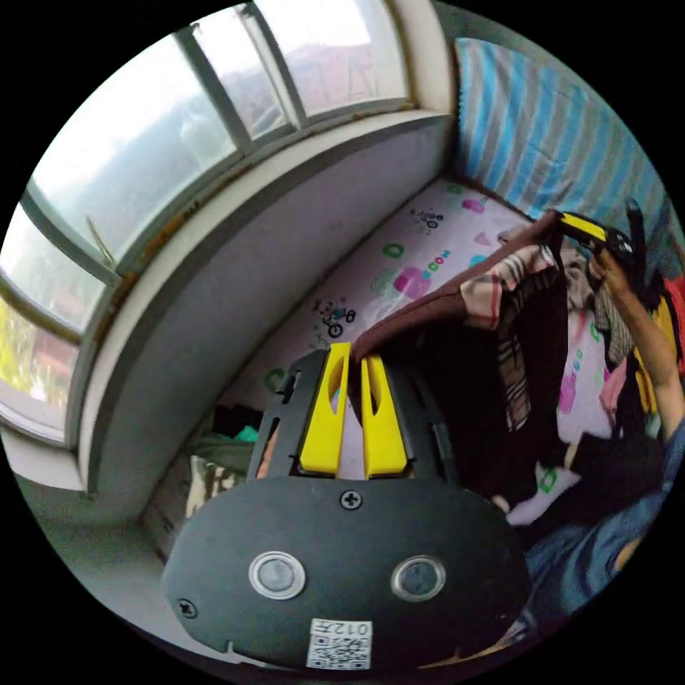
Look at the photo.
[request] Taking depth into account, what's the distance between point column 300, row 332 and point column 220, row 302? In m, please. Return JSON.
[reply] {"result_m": 0.329}
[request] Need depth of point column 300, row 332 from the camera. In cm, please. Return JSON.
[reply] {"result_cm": 78.6}
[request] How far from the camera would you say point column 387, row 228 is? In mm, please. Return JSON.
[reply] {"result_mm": 874}
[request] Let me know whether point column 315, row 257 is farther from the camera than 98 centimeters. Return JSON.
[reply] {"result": false}
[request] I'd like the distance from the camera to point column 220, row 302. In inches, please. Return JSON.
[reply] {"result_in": 21.4}
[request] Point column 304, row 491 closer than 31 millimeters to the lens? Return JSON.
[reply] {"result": false}
